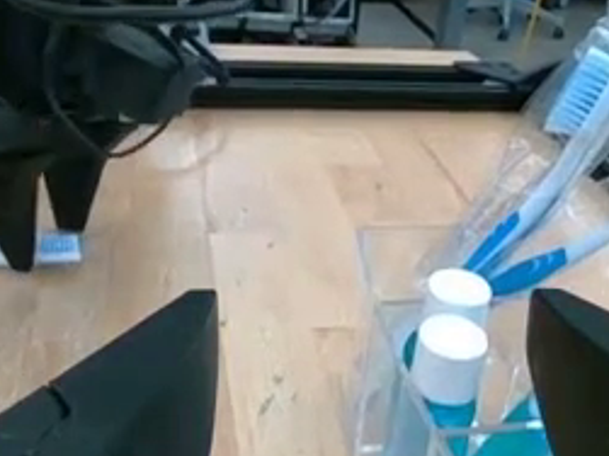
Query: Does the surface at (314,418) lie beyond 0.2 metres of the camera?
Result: yep
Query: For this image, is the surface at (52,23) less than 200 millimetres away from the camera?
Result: nope
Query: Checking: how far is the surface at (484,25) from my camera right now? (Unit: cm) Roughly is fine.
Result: 362 centimetres
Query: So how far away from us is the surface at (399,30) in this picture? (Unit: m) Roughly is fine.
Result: 3.34 metres
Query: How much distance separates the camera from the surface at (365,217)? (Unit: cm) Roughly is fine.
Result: 52 centimetres
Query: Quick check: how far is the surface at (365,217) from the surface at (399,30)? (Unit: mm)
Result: 2962 millimetres
